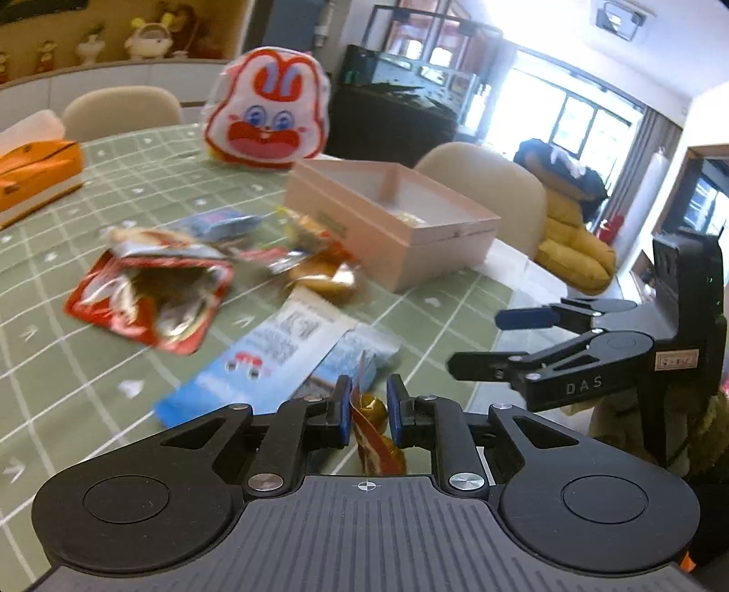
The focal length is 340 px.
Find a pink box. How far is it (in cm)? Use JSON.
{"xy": [413, 246], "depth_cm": 30.1}
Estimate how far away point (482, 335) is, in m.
0.309
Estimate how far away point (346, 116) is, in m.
2.149
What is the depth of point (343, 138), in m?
2.246
